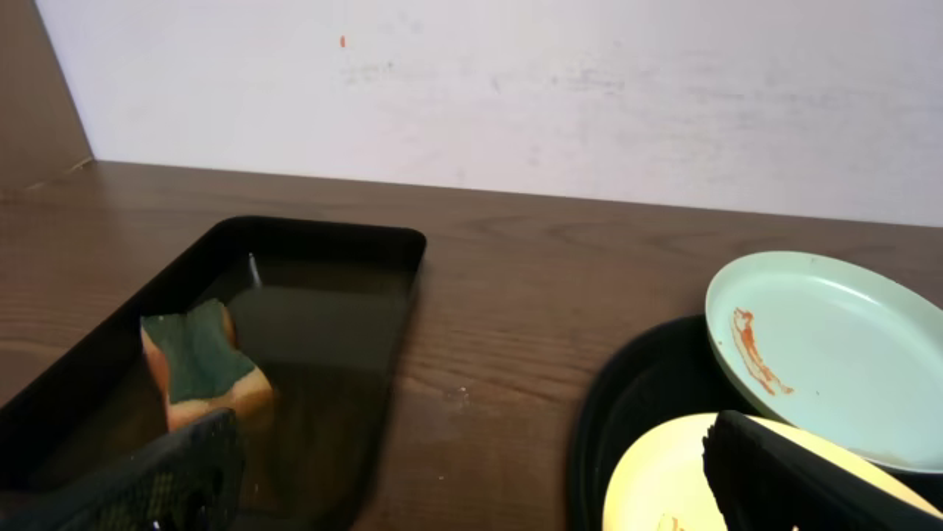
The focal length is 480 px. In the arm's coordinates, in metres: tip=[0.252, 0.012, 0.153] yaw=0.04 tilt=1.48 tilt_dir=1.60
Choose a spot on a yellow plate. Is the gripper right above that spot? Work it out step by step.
Yellow plate: pixel (665, 472)
Where the gripper would land: below the image
Offset right in the image ≈ 0.117 m
Offset up in the image ≈ 0.104 m
Image right, in the arm's axes = (cos(yaw), sin(yaw)) = (cos(0.04), sin(0.04)) = (0.999, 0.040)
Image up, in the arm's axes = (-sin(yaw), cos(yaw)) = (-0.040, 0.999)
Move = offset right × image right + offset up × image up = 0.117 × (0.999, 0.040) + 0.104 × (-0.040, 0.999) = (0.113, 0.109) m
Target = tip + move = (0.252, 0.012) + (0.113, 0.109) = (0.365, 0.121) m
Length of the move = √(0.113² + 0.109²) = 0.157 m
Lined up (within 0.02 m)? 0.157 ≥ 0.02, so no
